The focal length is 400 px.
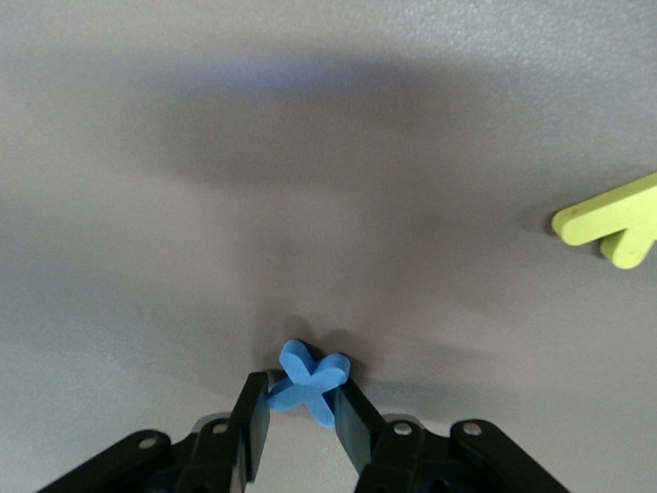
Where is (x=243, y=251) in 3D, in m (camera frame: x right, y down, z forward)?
(-0.029, 0.001, 0.134)

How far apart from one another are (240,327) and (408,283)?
64mm

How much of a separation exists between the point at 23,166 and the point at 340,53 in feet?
0.382

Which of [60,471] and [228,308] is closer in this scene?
[228,308]

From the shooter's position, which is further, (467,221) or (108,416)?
(108,416)

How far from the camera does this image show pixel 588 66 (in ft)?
0.310

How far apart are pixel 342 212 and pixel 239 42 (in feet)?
0.180

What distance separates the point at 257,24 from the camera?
0.105 m

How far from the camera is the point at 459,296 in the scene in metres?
0.125

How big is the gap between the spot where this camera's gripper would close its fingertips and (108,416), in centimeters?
9.7

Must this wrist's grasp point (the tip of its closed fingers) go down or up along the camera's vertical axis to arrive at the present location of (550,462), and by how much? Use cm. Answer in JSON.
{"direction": "down", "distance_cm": 2.0}

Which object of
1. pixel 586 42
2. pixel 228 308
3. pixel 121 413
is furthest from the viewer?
pixel 121 413

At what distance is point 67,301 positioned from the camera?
0.159 m

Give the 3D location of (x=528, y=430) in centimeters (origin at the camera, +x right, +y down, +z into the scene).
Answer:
(7.1, 6.6, 14.2)

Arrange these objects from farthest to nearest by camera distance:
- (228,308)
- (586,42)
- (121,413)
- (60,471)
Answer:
(60,471) > (121,413) > (228,308) > (586,42)

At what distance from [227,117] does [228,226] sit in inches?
1.36

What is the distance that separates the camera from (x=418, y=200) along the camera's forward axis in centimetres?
11.6

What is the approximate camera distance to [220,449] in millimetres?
104

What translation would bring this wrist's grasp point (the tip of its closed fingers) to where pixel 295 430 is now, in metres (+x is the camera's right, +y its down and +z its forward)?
(-0.004, 0.016, 0.000)

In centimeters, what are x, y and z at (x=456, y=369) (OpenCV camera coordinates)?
(4.3, 4.2, 13.6)

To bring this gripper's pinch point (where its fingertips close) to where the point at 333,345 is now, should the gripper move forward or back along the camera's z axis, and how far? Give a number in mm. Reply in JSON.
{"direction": "back", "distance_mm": 21}

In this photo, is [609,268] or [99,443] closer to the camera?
[609,268]

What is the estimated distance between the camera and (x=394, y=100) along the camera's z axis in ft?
0.347

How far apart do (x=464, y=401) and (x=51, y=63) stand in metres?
0.174

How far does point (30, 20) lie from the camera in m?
0.115

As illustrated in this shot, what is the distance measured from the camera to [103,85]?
11.9 cm

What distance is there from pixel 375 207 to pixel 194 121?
6.0 cm
